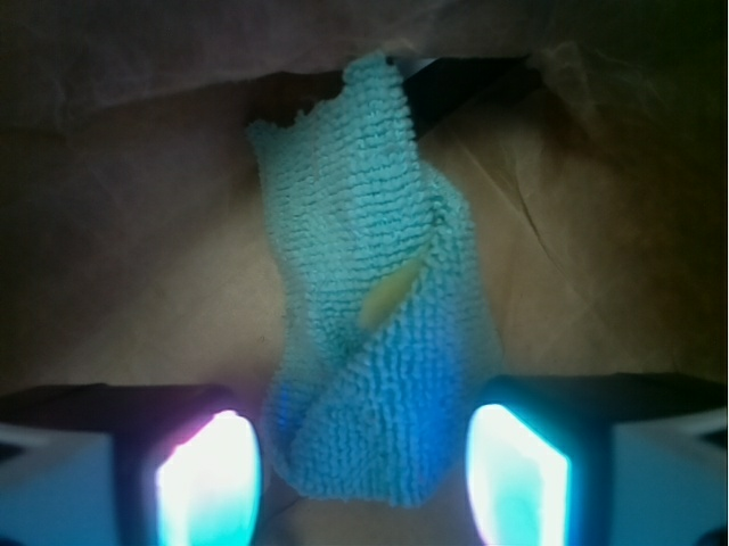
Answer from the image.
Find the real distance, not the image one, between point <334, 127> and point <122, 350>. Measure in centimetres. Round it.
My estimate is 8 cm.

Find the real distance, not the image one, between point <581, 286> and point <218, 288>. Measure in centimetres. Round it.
My estimate is 11 cm.

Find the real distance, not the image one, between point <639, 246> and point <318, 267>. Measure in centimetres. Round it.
My estimate is 10 cm.

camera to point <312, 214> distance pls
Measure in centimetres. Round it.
The camera is 8 cm from point <312, 214>.

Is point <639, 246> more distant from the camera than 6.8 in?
No

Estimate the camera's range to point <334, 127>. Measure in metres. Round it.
Approximately 0.07 m.

